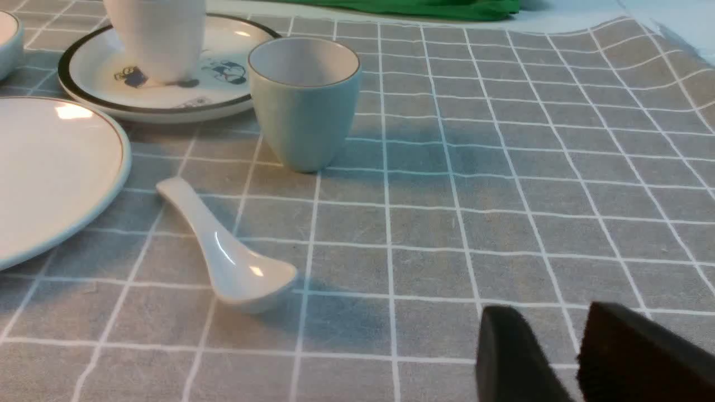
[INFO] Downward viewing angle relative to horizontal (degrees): 41
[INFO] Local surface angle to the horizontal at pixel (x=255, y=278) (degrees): 25
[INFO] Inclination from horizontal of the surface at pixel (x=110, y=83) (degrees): 9
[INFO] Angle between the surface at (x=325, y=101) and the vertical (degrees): 7
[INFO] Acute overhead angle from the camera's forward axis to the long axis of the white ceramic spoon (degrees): 47
